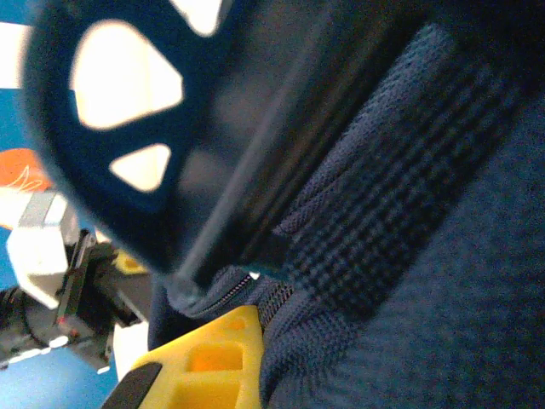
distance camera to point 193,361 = 0.066 m.
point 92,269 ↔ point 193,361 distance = 0.221 m.
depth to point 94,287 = 0.244 m.
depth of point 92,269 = 0.251 m.
